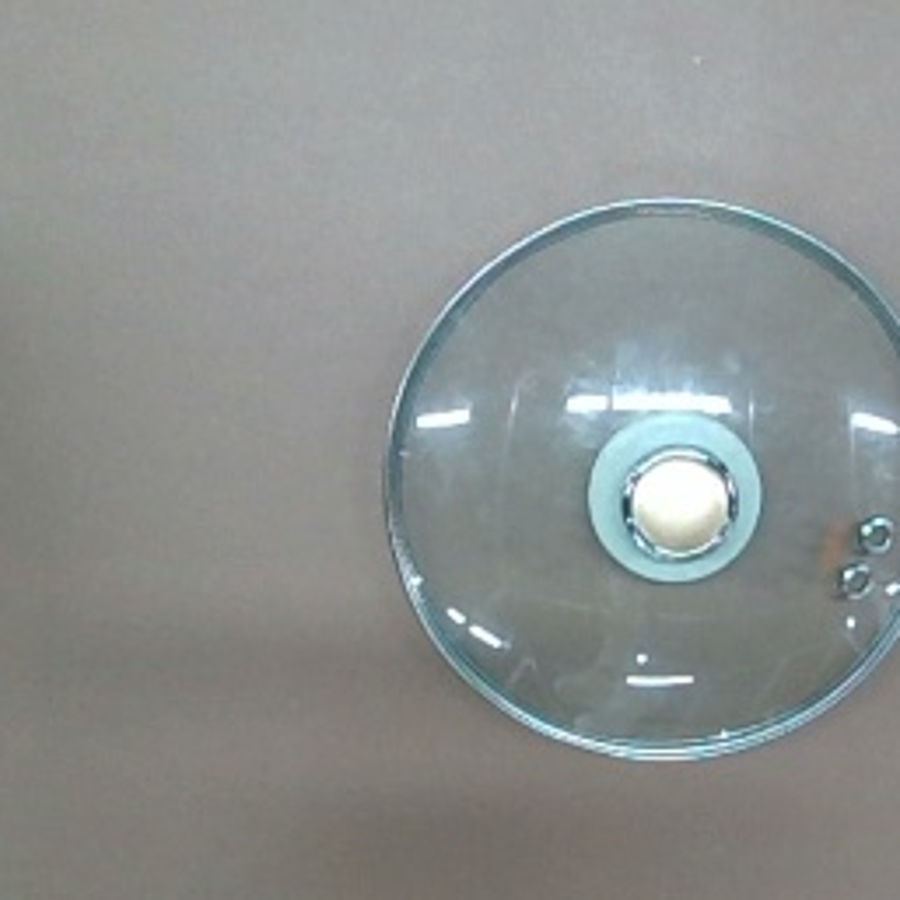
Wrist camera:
1. I need the width of the lid at pixel (667, 453).
23.8 centimeters
2. Find the distance between the lid at pixel (667, 453) and the camera.
55.2 centimeters
